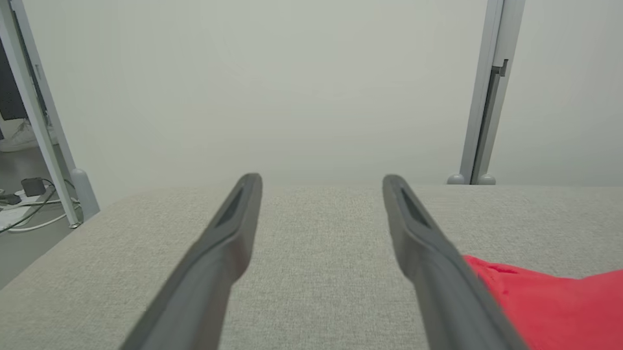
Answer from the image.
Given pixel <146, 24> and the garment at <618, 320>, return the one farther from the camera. pixel <146, 24>
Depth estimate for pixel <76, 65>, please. about 75.2 centimetres
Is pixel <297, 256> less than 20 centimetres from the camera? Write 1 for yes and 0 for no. 0
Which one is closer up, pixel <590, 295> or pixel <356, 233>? pixel <590, 295>
